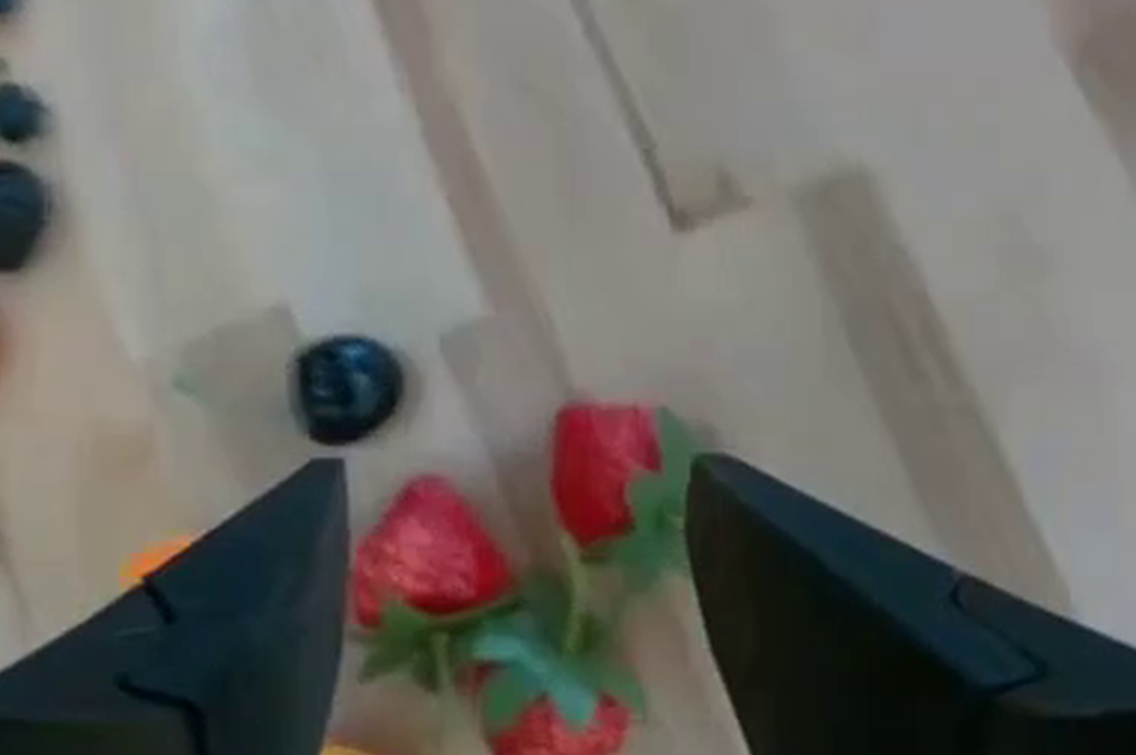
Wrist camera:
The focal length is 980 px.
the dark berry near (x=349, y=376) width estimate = 0.9 inches.
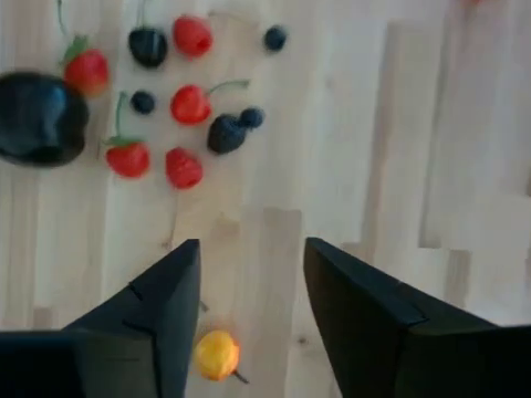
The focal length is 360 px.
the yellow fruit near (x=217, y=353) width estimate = 1.1 inches.
